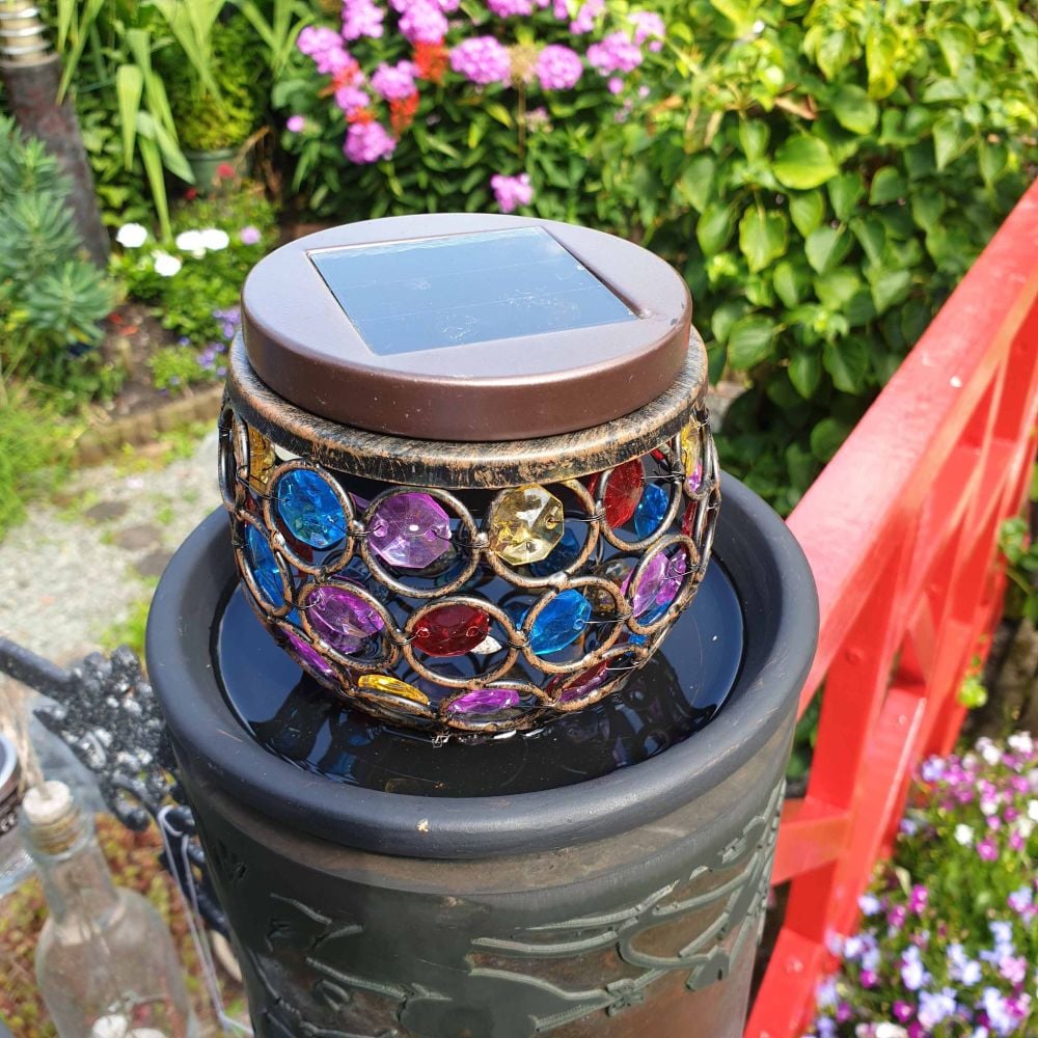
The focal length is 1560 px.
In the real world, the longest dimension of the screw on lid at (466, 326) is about 10.8 cm.
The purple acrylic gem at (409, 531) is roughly 1.9 cm across.
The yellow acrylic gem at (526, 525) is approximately 1.9 cm in width.
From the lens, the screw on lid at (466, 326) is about 37.8 cm away.
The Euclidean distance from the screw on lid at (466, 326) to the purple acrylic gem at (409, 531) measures 5.2 cm.
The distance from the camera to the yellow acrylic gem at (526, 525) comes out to 37.0 cm.
